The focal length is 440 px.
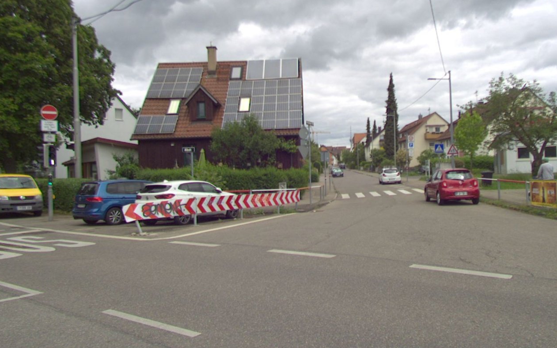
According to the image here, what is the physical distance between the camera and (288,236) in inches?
430

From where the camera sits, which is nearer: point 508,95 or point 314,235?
point 314,235

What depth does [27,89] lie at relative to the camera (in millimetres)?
29008

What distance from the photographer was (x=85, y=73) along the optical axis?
33.1 meters

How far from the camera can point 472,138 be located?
151 ft

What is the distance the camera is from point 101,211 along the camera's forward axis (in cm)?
1573

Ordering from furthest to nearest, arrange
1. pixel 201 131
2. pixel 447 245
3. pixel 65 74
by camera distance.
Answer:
pixel 65 74, pixel 201 131, pixel 447 245

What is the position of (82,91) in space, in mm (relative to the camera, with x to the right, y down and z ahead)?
(-13340, -5465, 31051)

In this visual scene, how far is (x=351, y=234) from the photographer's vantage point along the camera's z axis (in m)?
10.6

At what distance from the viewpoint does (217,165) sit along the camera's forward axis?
87.6 ft

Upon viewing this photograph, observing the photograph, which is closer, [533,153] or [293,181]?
[293,181]

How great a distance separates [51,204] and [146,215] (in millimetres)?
12726

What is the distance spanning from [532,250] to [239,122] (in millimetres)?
20705

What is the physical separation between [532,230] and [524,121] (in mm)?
19434

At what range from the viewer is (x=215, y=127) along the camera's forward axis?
27.1m

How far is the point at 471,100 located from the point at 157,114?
21.3 meters

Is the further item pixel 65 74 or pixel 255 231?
pixel 65 74

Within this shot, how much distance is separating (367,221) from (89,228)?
31.4ft

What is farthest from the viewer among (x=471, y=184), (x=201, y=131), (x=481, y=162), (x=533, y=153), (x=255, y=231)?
(x=481, y=162)

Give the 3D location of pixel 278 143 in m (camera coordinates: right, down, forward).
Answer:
(0.03, -1.72, 25.89)

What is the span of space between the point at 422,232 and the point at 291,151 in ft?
51.7

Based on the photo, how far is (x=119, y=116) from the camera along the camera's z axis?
55.3 m

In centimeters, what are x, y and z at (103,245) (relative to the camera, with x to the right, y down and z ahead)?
(-415, 166, 1085)
